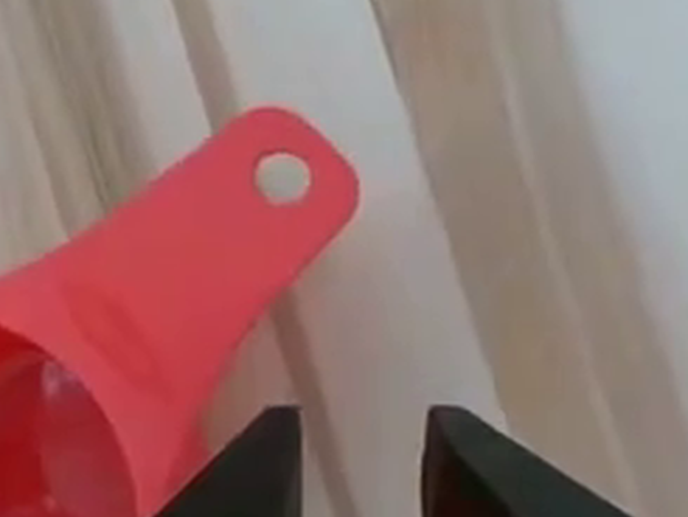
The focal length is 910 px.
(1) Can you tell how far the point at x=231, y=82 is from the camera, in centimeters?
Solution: ~21.4 centimeters
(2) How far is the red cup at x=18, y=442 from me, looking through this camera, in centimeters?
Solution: ~21.3 centimeters
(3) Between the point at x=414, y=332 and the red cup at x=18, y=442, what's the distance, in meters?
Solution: ~0.098 meters
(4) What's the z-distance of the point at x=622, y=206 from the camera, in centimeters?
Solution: ~19.5 centimeters
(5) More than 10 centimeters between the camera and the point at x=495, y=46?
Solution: Yep
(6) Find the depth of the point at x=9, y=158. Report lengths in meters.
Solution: ~0.228 meters
